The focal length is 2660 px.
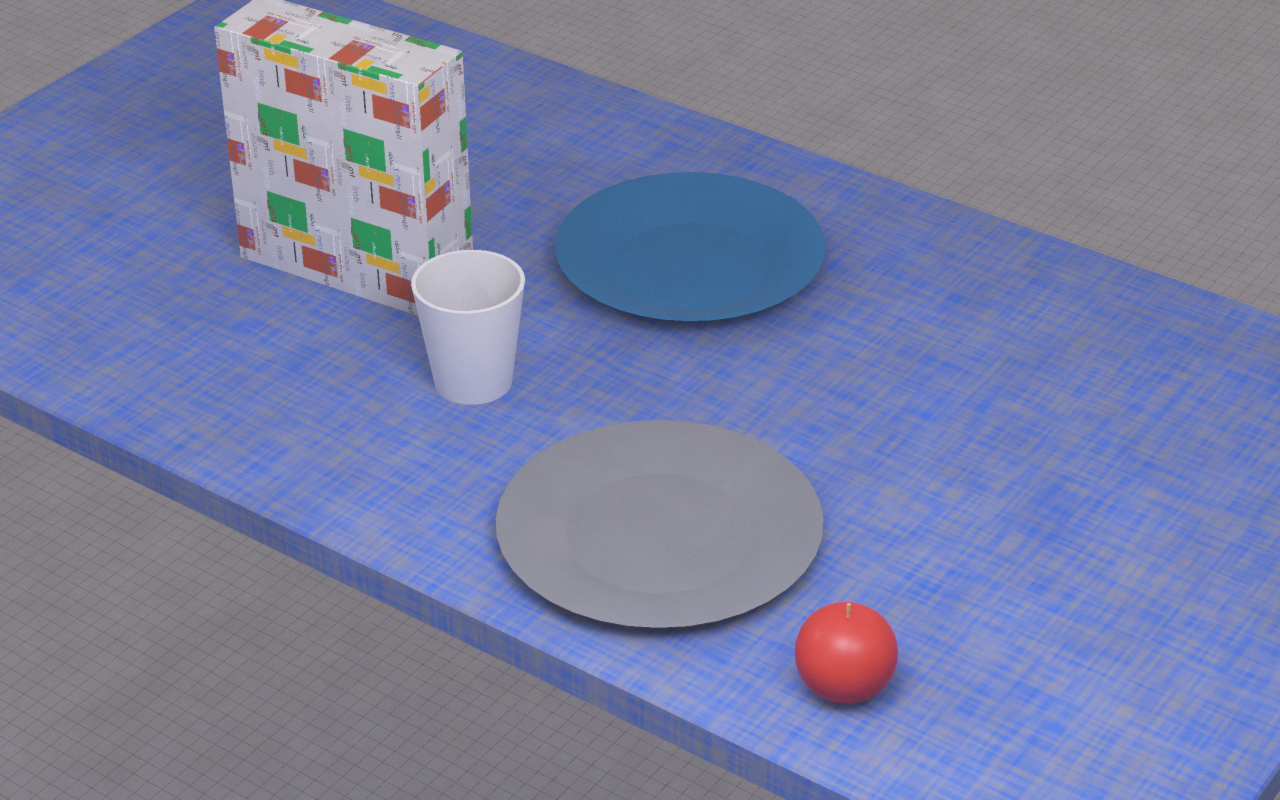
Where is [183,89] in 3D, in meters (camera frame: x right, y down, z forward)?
(-0.390, -0.265, 2.271)

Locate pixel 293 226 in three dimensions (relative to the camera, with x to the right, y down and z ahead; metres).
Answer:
(-0.262, -0.131, 2.013)

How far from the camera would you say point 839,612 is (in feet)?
5.368

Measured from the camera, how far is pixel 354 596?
300.9cm

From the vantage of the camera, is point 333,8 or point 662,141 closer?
point 662,141

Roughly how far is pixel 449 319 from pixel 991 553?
40.7cm

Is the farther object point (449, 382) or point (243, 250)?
point (243, 250)

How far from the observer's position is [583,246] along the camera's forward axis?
2046mm

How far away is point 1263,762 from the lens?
161.2 centimetres

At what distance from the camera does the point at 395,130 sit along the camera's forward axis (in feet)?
6.249

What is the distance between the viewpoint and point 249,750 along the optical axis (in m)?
2.811

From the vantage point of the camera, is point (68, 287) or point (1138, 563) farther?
point (68, 287)

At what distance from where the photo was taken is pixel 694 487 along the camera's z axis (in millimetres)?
1823

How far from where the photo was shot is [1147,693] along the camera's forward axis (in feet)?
5.451

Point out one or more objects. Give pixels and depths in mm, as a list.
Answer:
- box [343,148]: 1941 mm

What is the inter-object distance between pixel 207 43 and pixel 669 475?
2.420 ft

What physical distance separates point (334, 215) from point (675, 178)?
288 mm

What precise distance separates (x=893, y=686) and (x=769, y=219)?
20.59 inches
